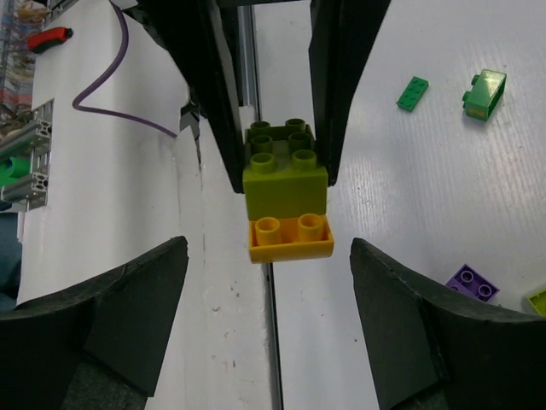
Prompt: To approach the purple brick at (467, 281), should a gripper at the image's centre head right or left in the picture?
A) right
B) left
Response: A)

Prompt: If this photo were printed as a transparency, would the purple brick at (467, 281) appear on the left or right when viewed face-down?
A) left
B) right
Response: A)

